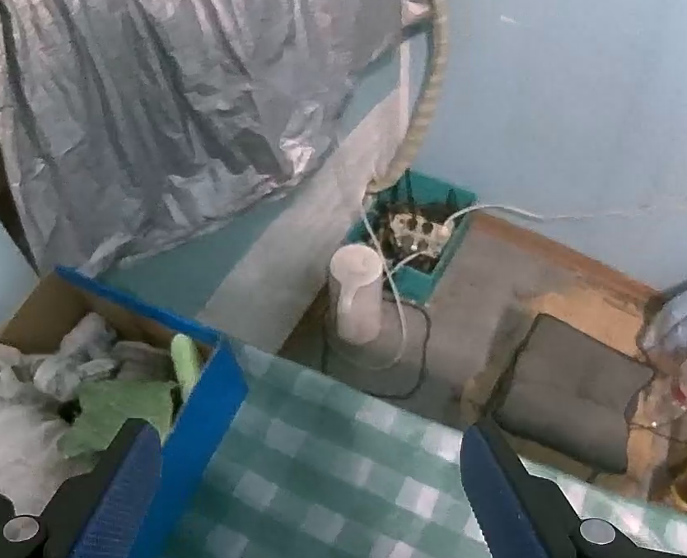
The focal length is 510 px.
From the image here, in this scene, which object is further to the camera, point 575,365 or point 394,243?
point 394,243

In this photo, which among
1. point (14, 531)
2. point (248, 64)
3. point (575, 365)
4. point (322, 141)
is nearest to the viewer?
point (14, 531)

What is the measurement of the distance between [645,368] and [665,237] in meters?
0.44

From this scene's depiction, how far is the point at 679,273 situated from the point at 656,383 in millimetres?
329

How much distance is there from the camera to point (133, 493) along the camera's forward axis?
92 mm

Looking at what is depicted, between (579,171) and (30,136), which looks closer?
(30,136)

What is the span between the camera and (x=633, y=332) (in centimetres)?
130.2

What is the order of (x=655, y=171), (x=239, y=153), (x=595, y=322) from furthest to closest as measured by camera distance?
(x=595, y=322) > (x=655, y=171) > (x=239, y=153)

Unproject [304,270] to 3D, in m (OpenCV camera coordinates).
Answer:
(-0.095, -0.021, 1.236)

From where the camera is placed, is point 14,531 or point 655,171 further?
point 655,171

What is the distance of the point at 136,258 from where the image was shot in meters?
0.62

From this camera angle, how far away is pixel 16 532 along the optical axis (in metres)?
0.07

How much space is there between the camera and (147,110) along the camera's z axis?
0.54 m

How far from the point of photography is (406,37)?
1.14 metres

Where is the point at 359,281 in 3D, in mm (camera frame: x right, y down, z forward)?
(36, 6, 1132)

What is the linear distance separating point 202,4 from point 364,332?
3.005ft

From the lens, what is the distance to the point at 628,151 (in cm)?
107.0

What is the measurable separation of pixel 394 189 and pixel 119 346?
1.13 m

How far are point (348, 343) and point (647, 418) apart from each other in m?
0.83

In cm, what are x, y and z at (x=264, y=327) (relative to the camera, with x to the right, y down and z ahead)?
(-18.1, 11.0, 115.4)

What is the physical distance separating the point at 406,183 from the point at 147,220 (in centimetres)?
99.4

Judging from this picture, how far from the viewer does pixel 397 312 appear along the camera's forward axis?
136.6cm

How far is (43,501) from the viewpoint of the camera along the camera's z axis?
33.2cm
